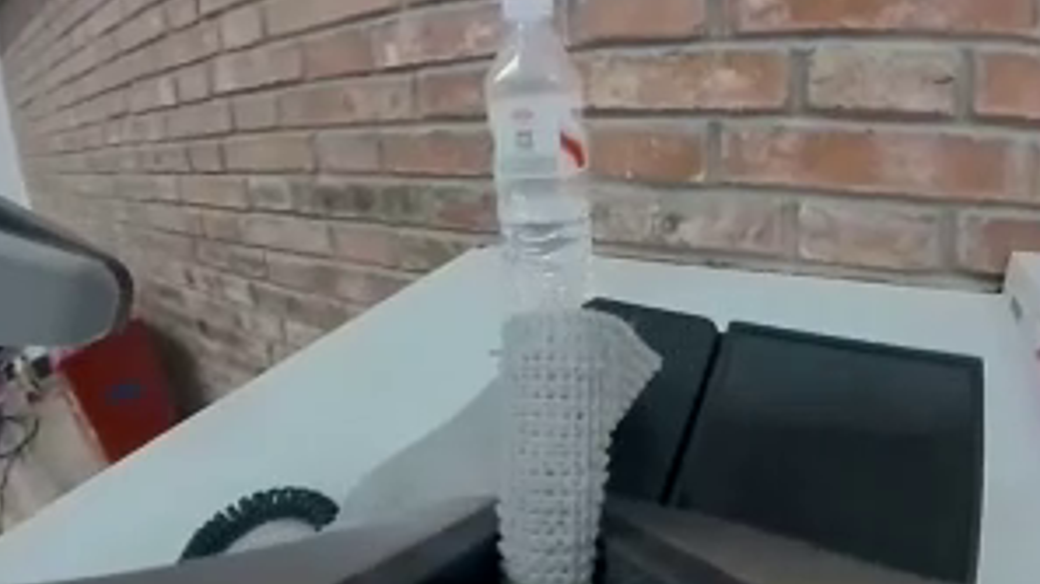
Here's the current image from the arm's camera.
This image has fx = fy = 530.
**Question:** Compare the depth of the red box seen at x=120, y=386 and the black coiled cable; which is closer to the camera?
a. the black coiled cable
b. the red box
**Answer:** a.

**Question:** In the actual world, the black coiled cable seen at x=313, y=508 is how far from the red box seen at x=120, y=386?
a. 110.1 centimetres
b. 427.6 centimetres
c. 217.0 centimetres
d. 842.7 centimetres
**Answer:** a.

